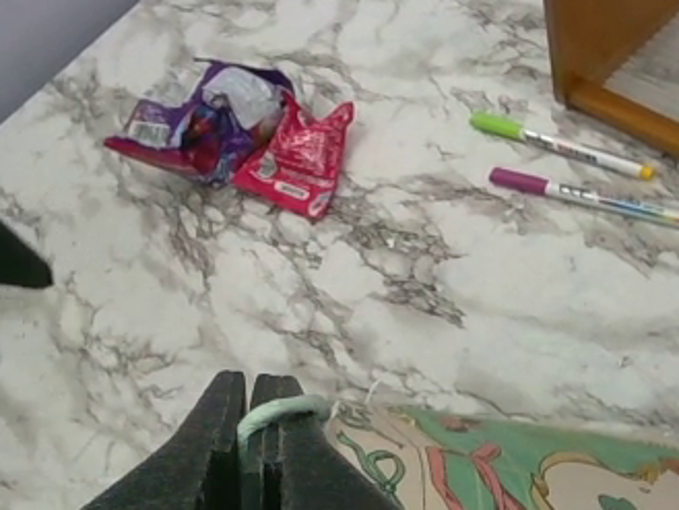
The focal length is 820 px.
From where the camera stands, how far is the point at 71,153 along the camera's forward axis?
771mm

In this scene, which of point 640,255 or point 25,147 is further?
point 25,147

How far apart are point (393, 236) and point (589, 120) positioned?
16.7 centimetres

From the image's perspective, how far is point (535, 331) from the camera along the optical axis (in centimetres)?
52.7

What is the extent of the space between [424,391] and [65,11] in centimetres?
59.6

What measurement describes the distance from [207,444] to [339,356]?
45.9cm

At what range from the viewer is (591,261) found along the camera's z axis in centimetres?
54.4

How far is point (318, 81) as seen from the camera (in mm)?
722

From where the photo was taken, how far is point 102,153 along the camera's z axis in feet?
2.483

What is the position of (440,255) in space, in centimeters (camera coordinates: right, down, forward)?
(7.1, 0.0, 58.2)

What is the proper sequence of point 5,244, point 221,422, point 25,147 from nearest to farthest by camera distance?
point 221,422
point 5,244
point 25,147

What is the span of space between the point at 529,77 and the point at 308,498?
1.997ft

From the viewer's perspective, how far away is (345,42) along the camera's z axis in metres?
0.741

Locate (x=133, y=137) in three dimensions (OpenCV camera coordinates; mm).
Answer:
(-167, -94, 649)

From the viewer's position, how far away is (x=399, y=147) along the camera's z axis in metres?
0.650

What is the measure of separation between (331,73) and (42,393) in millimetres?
364

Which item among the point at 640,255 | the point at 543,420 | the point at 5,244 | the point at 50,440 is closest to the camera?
the point at 5,244

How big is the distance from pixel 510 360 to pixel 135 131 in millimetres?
345

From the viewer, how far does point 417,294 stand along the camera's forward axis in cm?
56.9

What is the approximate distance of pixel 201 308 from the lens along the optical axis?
0.618 meters

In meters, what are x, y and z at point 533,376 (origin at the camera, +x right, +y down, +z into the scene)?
(0.120, 0.076, 0.511)

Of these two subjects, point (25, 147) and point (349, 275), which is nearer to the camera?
point (349, 275)

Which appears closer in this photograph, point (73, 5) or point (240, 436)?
point (240, 436)
